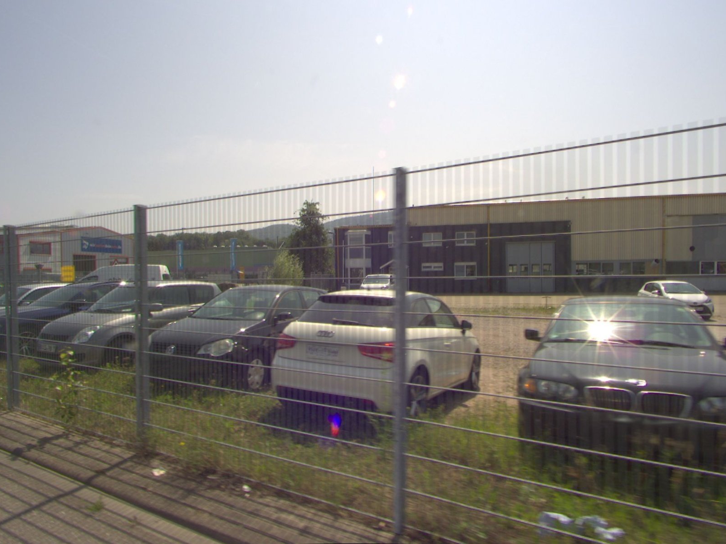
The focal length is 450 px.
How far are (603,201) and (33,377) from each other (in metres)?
44.5

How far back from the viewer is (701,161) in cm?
190

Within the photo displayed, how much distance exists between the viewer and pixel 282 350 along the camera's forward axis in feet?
15.9

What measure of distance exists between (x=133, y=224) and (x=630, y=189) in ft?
12.4

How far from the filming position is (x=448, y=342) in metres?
5.40

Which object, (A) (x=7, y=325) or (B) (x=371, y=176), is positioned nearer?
(B) (x=371, y=176)

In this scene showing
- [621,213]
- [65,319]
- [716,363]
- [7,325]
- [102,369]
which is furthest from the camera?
[621,213]

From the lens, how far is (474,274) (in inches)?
1865

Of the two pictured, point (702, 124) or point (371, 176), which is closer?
point (702, 124)

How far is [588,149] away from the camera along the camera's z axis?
2.12 metres

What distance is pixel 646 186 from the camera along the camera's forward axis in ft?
6.58

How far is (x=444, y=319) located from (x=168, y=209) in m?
2.52

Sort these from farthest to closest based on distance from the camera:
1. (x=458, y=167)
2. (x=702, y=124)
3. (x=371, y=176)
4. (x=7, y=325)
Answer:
(x=7, y=325) > (x=371, y=176) > (x=458, y=167) > (x=702, y=124)

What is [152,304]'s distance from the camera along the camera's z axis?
12.4 feet

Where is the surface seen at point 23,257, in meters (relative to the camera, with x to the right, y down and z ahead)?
(-3.79, -0.15, 4.90)

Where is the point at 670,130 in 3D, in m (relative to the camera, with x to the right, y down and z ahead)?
(1.30, -0.57, 1.92)

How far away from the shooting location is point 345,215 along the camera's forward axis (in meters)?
2.75

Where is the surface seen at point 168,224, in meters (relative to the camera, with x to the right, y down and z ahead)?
(-1.62, -0.38, 3.67)

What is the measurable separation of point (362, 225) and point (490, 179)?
172 ft

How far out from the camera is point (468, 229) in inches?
1708

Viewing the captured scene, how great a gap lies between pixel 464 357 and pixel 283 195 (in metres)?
3.99

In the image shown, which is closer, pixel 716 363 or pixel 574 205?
pixel 716 363

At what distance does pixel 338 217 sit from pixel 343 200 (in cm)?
11
